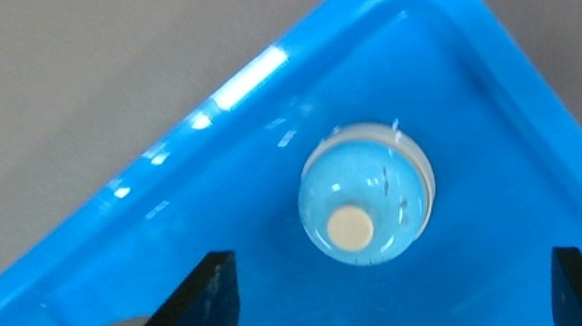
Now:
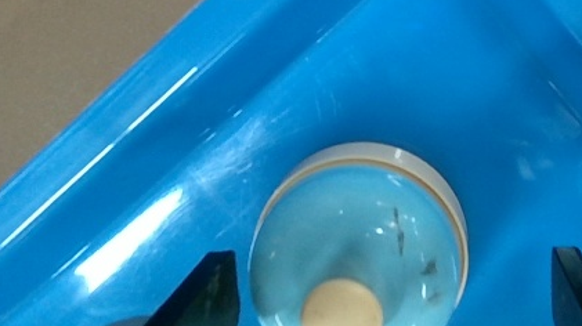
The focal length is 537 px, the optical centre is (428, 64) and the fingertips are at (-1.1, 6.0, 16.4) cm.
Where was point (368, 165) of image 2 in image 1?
[371, 139]
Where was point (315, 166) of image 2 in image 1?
[339, 138]
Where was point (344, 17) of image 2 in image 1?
[358, 46]
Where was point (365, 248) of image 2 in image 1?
[366, 190]
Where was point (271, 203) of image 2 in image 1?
[311, 160]
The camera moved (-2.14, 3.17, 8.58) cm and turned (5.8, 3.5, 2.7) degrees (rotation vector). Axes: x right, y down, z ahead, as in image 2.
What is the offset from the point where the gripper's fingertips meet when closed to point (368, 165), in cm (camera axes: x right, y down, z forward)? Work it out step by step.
Match in image 1: (371, 139)
Lens distortion: small
Corrected for the turn = (371, 139) rotated by (-5.8, -3.5, -2.7) degrees = (341, 200)
Shift in y = 200 - 165 = 35 px
Pixels from centre = 200 - 64 = 136 px
Depth = (focal length * move down - pixels from centre * move ahead) / shift = (537 * 3.17 - 136 * 8.58) / 35 = (1702.29 - 1166.88) / 35 = 535.41 / 35 = 15.3 cm
Right of the camera = (x - centre x) * depth / focal length = (368 - 428) * 15.3 / 537 = -1.7 cm
Down from the camera = (y - centre y) * depth / focal length = (165 - 64) * 15.3 / 537 = 2.9 cm
From the fingertips = (right, down, depth) - fingertips = (-1.7, 2.9, 15.3) - (-1.1, 6.0, 16.4) = (-0.6, -3.1, -1.1) cm
Between the fingers? no
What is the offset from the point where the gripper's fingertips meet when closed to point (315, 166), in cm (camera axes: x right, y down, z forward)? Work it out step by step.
Match in image 1: (339, 138)
Lens distortion: small
Corrected for the turn = (339, 138) rotated by (-5.8, -3.5, -2.7) degrees = (308, 201)
Shift in y = 201 - 166 = 35 px
Pixels from centre = 201 - 64 = 137 px
Depth = (focal length * move down - pixels from centre * move ahead) / shift = (537 * 3.17 - 137 * 8.58) / 35 = (1702.29 - 1175.46) / 35 = 526.83 / 35 = 15.1 cm
Right of the camera = (x - centre x) * depth / focal length = (315 - 428) * 15.1 / 537 = -3.2 cm
Down from the camera = (y - centre y) * depth / focal length = (166 - 64) * 15.1 / 537 = 2.9 cm
From the fingertips = (right, down, depth) - fingertips = (-3.2, 2.9, 15.1) - (-1.1, 6.0, 16.4) = (-2.1, -3.1, -1.3) cm
Between the fingers? no
